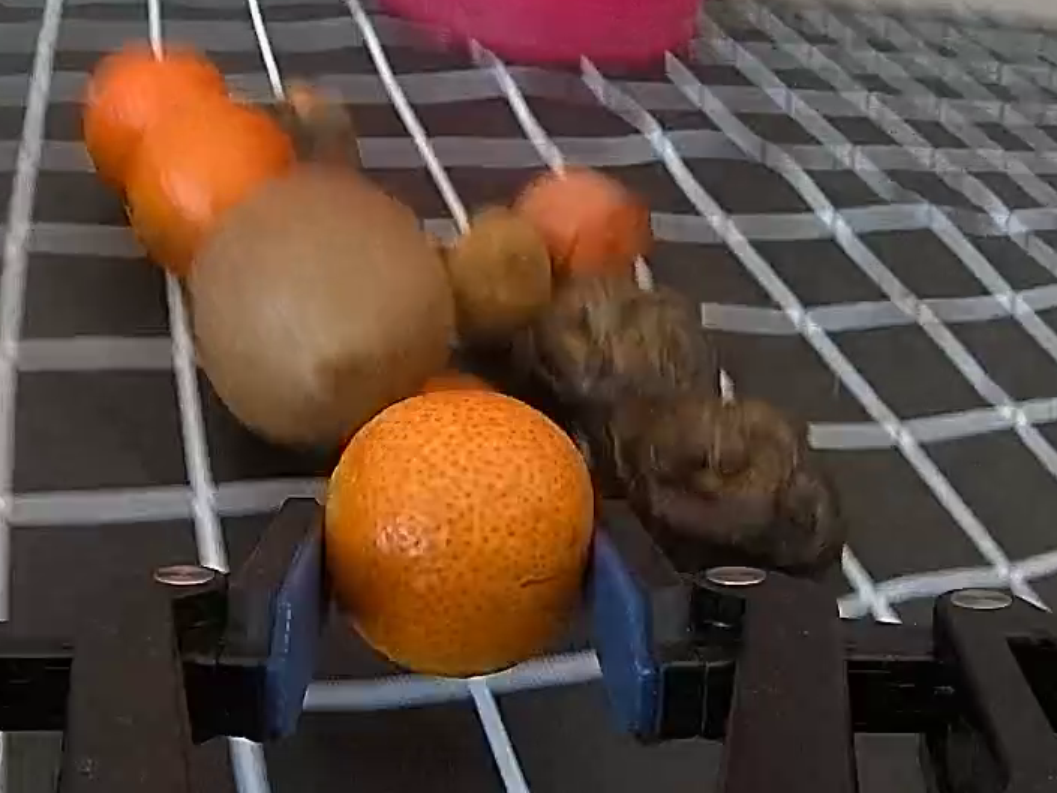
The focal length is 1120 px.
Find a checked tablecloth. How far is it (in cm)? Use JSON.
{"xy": [984, 273], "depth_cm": 32.1}
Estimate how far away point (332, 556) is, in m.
0.138
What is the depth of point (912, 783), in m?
0.156
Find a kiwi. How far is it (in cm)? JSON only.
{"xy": [323, 326], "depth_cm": 18.5}
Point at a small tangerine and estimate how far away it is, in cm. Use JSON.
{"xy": [461, 535], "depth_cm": 13.1}
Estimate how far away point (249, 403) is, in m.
0.192
